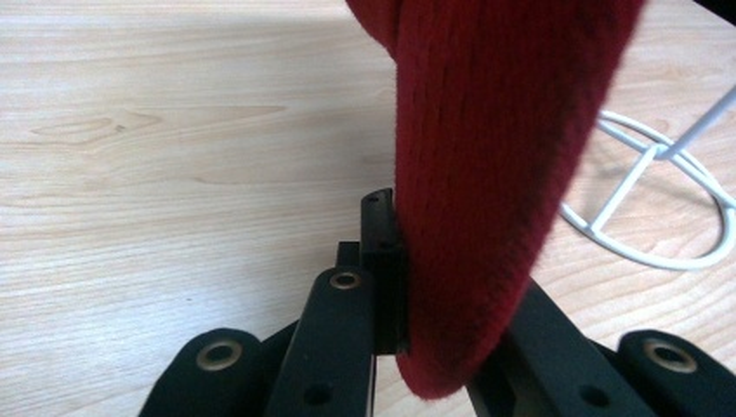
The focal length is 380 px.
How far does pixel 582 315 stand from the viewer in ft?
0.595

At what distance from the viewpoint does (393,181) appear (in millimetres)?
214

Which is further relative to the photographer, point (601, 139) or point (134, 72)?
point (601, 139)

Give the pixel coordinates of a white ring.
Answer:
(660,216)

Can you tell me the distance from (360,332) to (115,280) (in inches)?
5.57

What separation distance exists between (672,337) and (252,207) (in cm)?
16.9

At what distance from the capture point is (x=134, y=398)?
13.2 centimetres

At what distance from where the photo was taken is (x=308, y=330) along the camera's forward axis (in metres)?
0.061

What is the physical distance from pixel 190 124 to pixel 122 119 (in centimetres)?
3.6

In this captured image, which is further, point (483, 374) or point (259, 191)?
point (259, 191)

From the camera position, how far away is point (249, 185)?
0.646ft

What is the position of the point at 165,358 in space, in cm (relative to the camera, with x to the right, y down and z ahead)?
(-7.7, 5.7, 14.1)

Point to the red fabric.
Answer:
[493, 174]

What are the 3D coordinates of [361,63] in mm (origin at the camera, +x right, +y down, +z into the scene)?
(-5, -108, 280)

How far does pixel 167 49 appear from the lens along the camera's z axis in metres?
0.254

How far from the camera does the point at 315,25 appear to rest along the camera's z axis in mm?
303

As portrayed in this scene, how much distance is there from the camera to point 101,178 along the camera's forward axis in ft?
0.606

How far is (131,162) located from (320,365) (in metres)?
0.187

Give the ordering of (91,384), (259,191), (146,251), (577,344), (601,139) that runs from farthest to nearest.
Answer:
(601,139), (259,191), (146,251), (91,384), (577,344)
